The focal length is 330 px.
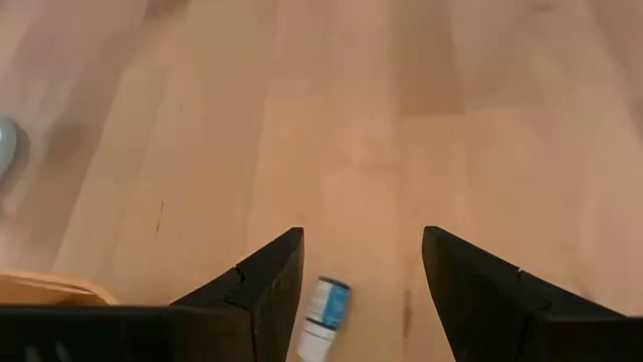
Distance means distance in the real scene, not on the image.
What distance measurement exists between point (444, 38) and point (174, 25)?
255mm

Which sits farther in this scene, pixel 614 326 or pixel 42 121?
pixel 42 121

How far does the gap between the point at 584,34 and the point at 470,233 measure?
17.9 cm

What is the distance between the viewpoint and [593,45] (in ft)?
0.756

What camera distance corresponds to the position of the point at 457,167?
8.25 inches

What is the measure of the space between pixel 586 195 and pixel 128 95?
0.354 meters

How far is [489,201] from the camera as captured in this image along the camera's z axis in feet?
0.647

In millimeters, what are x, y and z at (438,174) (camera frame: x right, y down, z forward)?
(74, -7, 210)

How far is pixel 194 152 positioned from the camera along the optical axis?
0.249 m

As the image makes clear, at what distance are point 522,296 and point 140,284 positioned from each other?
0.223 m

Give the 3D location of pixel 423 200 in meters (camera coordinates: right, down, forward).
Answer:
(0.062, 0.010, 0.204)

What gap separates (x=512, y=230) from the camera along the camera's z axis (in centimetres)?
18.8

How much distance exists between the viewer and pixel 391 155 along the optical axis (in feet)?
0.725

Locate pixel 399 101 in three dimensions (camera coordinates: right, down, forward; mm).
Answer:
(55, -61, 238)

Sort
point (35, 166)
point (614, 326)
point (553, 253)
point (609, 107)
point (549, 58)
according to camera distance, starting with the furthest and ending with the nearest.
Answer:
point (35, 166), point (549, 58), point (609, 107), point (553, 253), point (614, 326)

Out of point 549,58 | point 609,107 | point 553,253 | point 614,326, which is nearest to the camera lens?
point 614,326

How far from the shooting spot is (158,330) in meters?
0.036

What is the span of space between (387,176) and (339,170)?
33 mm

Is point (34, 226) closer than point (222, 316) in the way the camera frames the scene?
No

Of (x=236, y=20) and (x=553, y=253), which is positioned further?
(x=236, y=20)

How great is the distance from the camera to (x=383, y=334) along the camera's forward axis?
0.579ft

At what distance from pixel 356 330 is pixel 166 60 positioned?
0.281 m

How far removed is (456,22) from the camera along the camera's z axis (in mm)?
260
